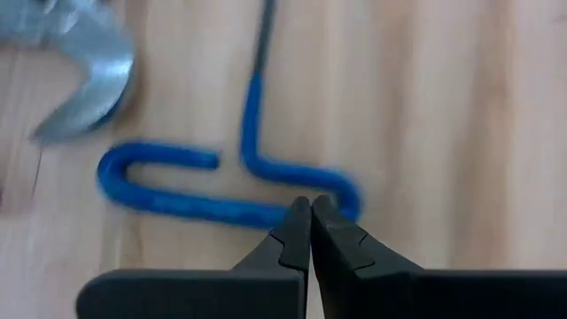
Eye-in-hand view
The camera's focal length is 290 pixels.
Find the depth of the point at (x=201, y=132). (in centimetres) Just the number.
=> 12.0
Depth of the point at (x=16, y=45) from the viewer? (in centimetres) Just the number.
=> 11.4
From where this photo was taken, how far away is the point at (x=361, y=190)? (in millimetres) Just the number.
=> 125
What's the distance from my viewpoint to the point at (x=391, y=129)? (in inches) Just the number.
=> 5.1
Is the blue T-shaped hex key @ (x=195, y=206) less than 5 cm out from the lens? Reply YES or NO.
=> NO
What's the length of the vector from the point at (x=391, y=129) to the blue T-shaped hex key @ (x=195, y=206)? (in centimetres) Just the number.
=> 9.0
